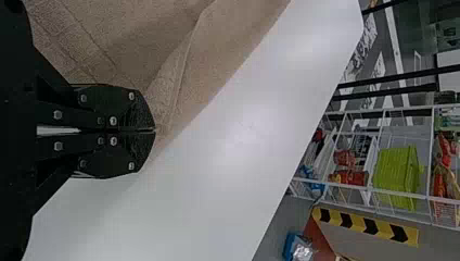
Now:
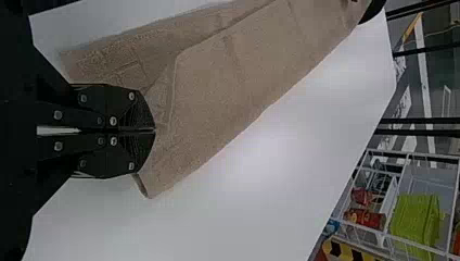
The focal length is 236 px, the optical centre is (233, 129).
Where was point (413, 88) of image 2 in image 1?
[386, 55]
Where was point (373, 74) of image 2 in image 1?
[337, 10]
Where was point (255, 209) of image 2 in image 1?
[208, 140]
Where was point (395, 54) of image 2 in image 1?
[364, 12]
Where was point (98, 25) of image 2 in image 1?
out of view
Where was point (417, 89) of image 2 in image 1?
[389, 56]
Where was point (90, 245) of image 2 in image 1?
out of view
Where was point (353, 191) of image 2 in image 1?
[335, 154]
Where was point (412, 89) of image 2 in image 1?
[385, 56]
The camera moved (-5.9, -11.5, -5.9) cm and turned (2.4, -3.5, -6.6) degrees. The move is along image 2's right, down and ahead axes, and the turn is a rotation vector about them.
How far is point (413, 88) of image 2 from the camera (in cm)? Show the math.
In image 1: (386, 55)
Lens distortion: small
With the camera's turn undone = (386, 55) rotated by (-2.4, 3.5, 6.6) degrees = (413, 82)
Disparity in y = 82 - 88 = -6 px, too small to triangulate
Estimated depth ≈ 429.4 cm
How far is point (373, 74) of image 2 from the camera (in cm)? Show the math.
In image 1: (337, 10)
Lens distortion: small
With the camera's turn undone = (337, 10) rotated by (-2.4, 3.5, 6.6) degrees = (365, 32)
Disparity in y = 32 - 74 = -42 px
Pixels from centre = 32 - 129 = -97 px
Depth = (focal length × move down - pixels from centre × move ahead) / disparity = (236 × (-11.5) - (-97) × (-5.9)) / (-42) = (-2714 - 572.3) / (-42) = -3286.3 / (-42) = 78.2 cm
